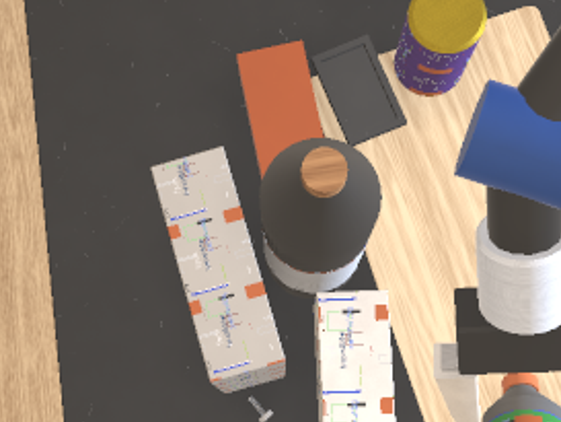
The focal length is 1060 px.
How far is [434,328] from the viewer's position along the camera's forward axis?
98.3 cm

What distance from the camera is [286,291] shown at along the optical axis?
98.9 centimetres

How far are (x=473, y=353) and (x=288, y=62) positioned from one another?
0.357m

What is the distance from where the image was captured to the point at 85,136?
3.355 feet

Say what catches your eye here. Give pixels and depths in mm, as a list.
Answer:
- tray (358, 91): 1027 mm

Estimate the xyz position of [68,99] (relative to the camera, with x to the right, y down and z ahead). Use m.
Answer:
(-0.207, -0.109, 1.031)

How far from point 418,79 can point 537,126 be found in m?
0.360

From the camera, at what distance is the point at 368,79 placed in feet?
3.379

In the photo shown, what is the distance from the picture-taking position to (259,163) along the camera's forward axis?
97.0cm

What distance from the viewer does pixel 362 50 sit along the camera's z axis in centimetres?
103.6

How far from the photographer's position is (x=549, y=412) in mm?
845

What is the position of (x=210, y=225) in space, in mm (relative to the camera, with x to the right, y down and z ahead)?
(-53, 11, 794)

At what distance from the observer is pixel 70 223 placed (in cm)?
100.5
